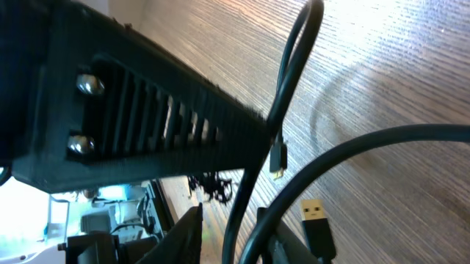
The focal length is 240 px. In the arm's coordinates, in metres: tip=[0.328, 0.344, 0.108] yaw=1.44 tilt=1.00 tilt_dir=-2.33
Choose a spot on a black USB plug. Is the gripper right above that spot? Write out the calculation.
Black USB plug: pixel (319, 237)
Spot straight below the gripper: (364, 190)
Error right in the picture ≈ 0.000 m
Error up in the picture ≈ -0.019 m
Picture right, in the arm's axes = (cos(yaw), sin(yaw)) = (cos(1.44), sin(1.44)) = (0.130, 0.991)
Picture up, in the arm's axes = (-sin(yaw), cos(yaw)) = (-0.991, 0.130)
Move = error right × picture right + error up × picture up = 0.000 × (0.130, 0.991) + (-0.019) × (-0.991, 0.130) = (0.019, -0.002) m
New position = tip + move = (0.328, 0.344) + (0.019, -0.002) = (0.347, 0.342) m
Length of the move = √(0.019² + (-0.002)²) = 0.019 m
Lined up (within 0.02 m)? 0.019 < 0.02, so yes
